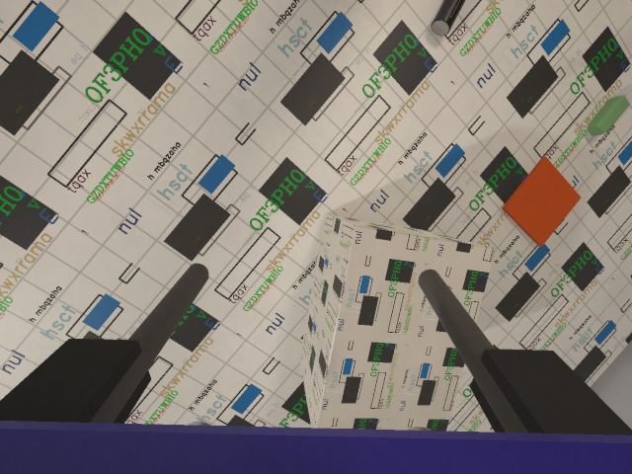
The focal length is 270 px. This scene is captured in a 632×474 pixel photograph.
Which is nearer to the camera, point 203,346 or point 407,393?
point 407,393

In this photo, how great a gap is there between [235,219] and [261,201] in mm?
30

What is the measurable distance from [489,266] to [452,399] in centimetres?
11.1

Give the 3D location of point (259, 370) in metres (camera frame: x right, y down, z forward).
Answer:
(-0.062, 0.145, 0.288)

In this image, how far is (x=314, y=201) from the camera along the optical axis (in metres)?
0.267

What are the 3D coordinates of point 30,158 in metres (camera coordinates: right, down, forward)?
(-0.239, -0.066, 0.222)

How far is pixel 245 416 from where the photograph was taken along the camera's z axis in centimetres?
29.4

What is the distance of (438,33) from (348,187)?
0.170m

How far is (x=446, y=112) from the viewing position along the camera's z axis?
275 millimetres

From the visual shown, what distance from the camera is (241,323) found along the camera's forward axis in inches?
10.85

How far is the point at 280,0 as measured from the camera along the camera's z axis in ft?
0.765

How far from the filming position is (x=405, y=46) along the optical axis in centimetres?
25.7

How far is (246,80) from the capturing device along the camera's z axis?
0.239 metres

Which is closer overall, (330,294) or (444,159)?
(330,294)

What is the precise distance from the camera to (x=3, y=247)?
0.229 metres

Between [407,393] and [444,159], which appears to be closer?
[407,393]

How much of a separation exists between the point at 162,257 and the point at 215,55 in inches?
7.40
